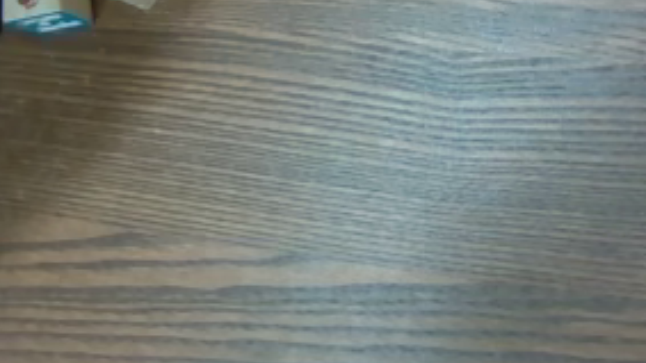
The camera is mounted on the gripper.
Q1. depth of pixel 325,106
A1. 313 millimeters

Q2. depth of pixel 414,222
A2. 306 millimeters

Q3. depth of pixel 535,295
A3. 298 millimeters

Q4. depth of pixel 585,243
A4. 294 millimeters

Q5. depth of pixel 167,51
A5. 326 millimeters

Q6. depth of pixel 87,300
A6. 335 millimeters

